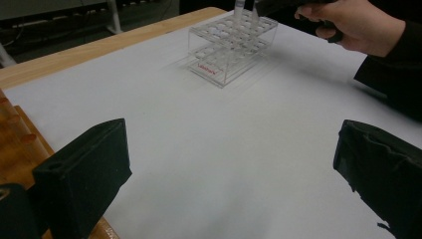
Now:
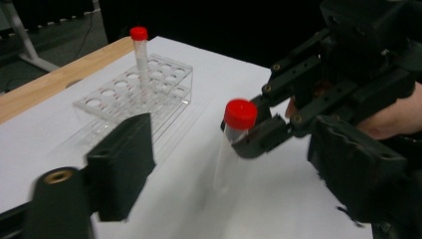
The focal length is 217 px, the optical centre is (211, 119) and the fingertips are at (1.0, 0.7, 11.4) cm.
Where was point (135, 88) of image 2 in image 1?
[231, 29]
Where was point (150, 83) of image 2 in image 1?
[242, 29]
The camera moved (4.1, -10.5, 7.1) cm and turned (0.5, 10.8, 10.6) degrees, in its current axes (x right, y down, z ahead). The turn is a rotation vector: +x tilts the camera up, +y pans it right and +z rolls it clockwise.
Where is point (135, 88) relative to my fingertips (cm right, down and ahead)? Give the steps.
Same point in image 1: (231, 29)
Lens distortion: small
Corrected for the turn = (231, 29) rotated by (-0.5, -10.8, -10.6) degrees = (173, 32)
Parallax in y = 32 - 88 = -56 px
Pixels from centre = 32 - 119 = -87 px
Depth = (focal length * move down - pixels from centre * move ahead) / parallax = (217 * (-10.5) - (-87) * 7.1) / (-56) = (-2278.5 - (-617.7)) / (-56) = -1660.8 / (-56) = 29.7 cm
Right of the camera ~ -10.3 cm
Down from the camera ~ -4.4 cm
Offset = (right, down, depth) - fingertips = (-10.3, -4.4, 29.7) - (1.0, 0.7, 11.4) = (-11.3, -5.1, 18.3) cm
Would the fingertips close on that exact spot? no
